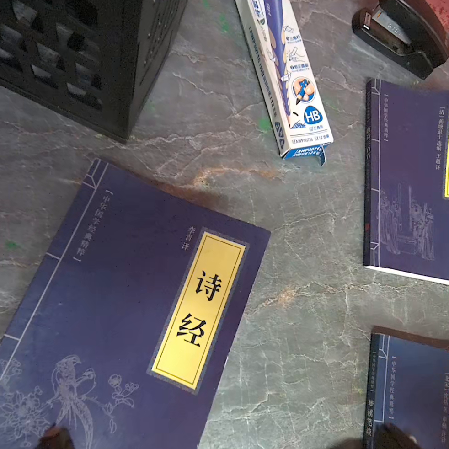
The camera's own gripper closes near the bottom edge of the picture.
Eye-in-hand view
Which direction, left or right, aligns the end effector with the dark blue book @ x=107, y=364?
left
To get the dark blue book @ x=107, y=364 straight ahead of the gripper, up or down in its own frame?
down
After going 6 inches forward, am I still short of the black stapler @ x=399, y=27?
yes
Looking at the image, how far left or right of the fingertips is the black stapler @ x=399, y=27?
right: 181 millimetres
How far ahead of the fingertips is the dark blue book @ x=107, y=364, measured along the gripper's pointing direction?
82 millimetres
